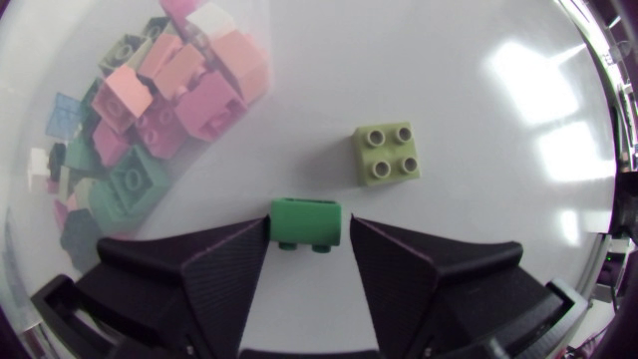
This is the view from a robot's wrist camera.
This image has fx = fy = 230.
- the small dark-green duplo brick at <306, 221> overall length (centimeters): 3.1
